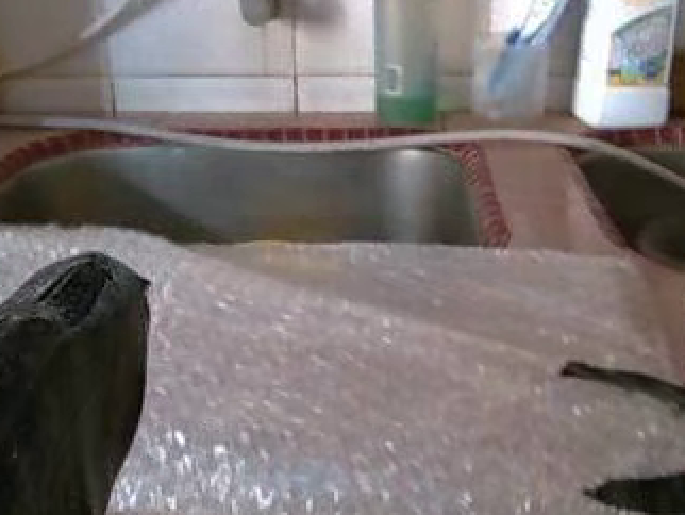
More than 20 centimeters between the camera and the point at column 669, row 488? Yes
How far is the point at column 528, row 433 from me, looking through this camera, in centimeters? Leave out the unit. 33.5
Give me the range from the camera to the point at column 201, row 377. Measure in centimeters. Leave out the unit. 36.0
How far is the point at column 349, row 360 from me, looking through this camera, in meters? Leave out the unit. 0.366
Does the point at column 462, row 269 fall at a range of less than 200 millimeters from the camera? No
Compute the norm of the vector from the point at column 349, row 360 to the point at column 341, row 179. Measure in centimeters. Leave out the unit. 44.1
